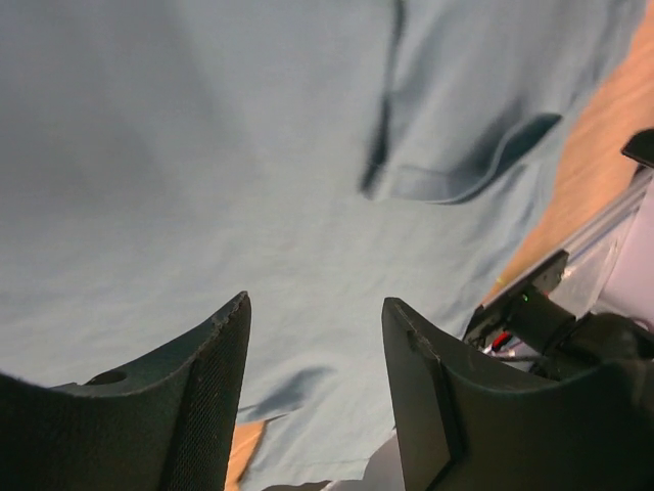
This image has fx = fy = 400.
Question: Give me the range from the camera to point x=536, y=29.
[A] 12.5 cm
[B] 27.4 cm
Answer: [B] 27.4 cm

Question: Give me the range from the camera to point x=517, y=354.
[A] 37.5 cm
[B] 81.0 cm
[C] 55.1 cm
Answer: [C] 55.1 cm

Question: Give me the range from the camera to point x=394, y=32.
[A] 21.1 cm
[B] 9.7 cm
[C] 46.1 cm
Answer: [A] 21.1 cm

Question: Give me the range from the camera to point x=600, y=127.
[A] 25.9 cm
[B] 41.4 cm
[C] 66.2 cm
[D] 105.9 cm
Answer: [B] 41.4 cm

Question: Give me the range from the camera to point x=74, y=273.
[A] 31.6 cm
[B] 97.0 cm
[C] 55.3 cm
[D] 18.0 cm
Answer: [D] 18.0 cm

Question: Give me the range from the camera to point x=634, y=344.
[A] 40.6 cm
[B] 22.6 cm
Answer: [A] 40.6 cm

